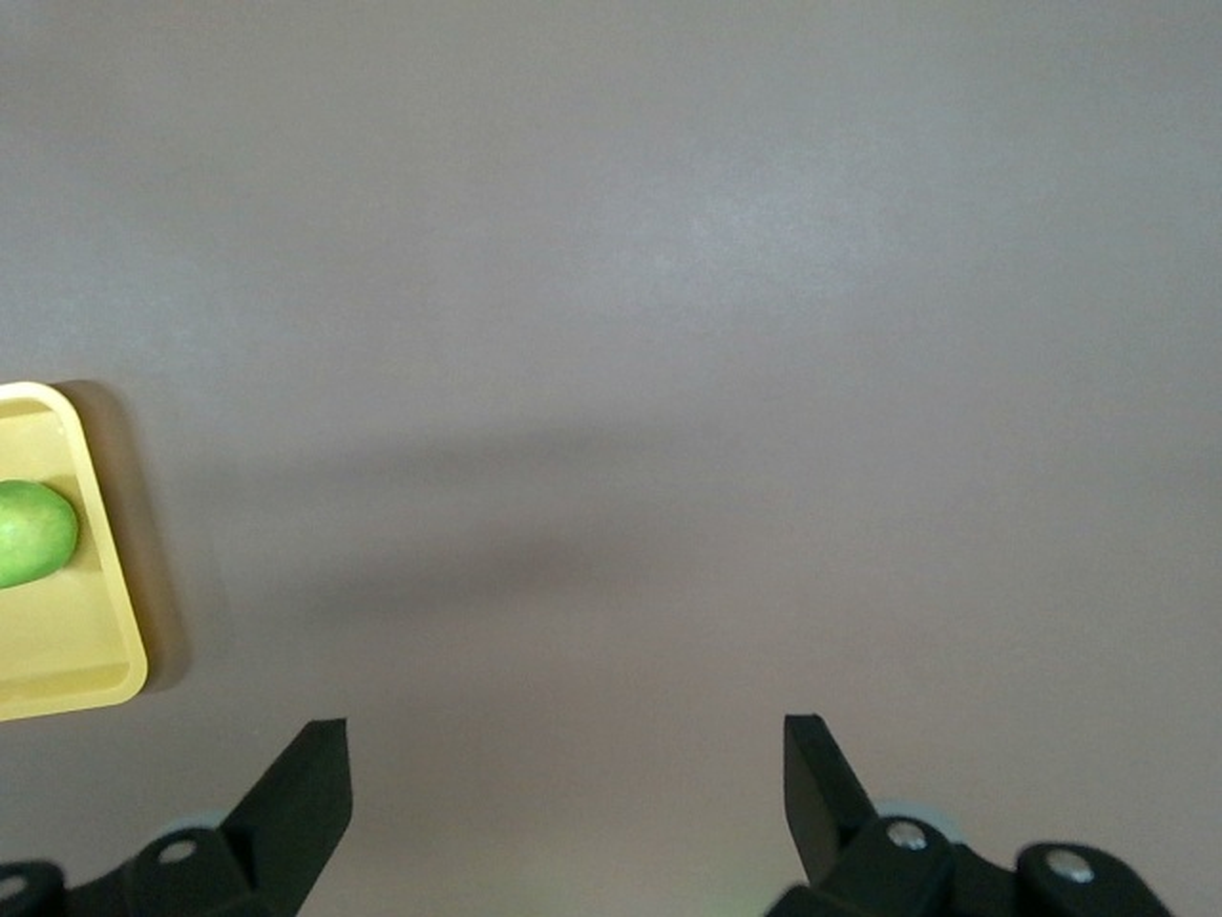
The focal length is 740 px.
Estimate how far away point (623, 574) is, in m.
0.591
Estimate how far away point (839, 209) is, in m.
0.536
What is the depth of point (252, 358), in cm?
56.7
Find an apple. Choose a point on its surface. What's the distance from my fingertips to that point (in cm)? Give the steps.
Where the fingertips would meet: at (567, 730), depth ≈ 16.4 cm
Apple: at (41, 526), depth ≈ 53.9 cm
Ahead = object depth − fingertip depth = 53.9 − 16.4 = 37.5 cm
Right of the fingertips ≈ -41.3 cm
Down from the fingertips ≈ -1.2 cm
Distance = √(ahead² + right² + down²) = √(37.5² + (-41.3)² + (-1.2)²) = 55.8 cm
